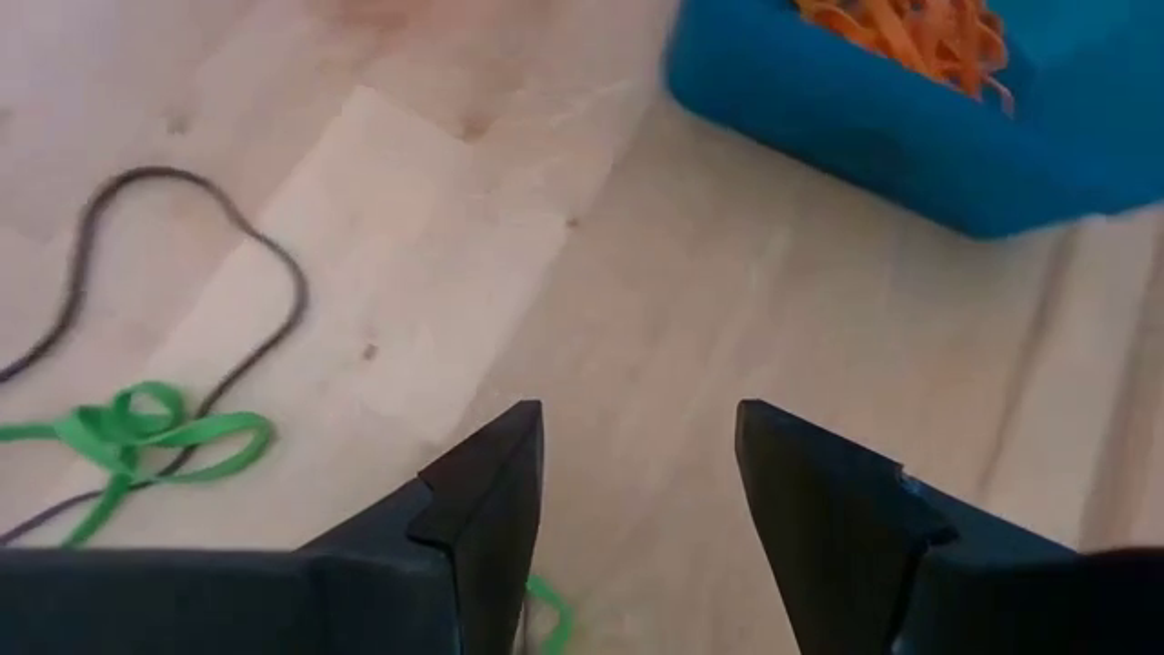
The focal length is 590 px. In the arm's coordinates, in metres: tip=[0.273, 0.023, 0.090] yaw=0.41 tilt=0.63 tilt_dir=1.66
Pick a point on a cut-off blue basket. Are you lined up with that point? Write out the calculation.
Cut-off blue basket: at (995, 173)
Going straight down, the gripper lands at: (554, 455)
Gap right in the picture ≈ 0.146 m
Gap up in the picture ≈ 0.096 m
Picture right, in the arm's axes = (cos(yaw), sin(yaw)) = (cos(0.41), sin(0.41)) = (0.917, 0.399)
Picture up, in the arm's axes = (-sin(yaw), cos(yaw)) = (-0.399, 0.917)
Move = gap right · picture right + gap up · picture up = 0.146 · (0.917, 0.399) + 0.096 · (-0.399, 0.917) = (0.096, 0.146) m
Target = tip + move = (0.273, 0.023) + (0.096, 0.146) = (0.369, 0.169) m
Length of the move = √(0.096² + 0.146²) = 0.175 m
Lined up (within 0.02 m)? 0.175 ≥ 0.02, so no
